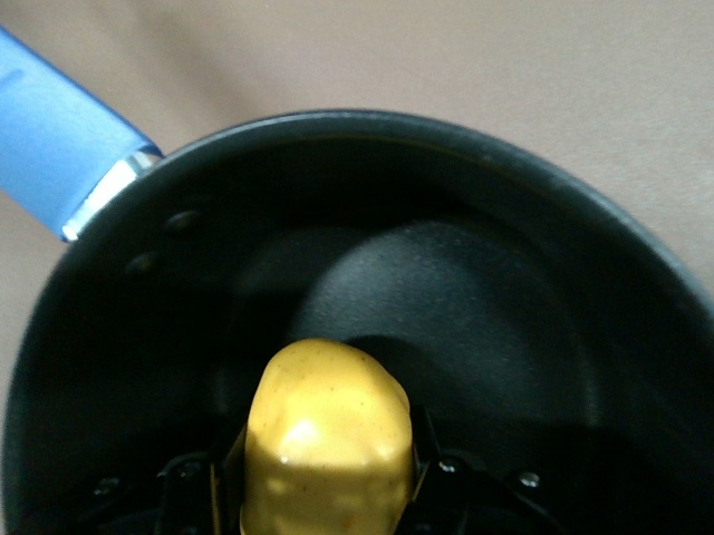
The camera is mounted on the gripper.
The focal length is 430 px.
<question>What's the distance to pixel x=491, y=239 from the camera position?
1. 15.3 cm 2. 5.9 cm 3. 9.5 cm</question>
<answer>1</answer>
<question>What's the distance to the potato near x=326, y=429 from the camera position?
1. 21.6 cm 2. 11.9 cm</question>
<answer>2</answer>
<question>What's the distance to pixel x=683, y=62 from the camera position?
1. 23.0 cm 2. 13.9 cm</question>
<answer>2</answer>
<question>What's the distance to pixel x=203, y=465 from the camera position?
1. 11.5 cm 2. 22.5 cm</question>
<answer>1</answer>
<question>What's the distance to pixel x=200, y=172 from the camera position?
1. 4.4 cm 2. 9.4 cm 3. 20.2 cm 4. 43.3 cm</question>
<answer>2</answer>
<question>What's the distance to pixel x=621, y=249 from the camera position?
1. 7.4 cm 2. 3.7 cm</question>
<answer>1</answer>
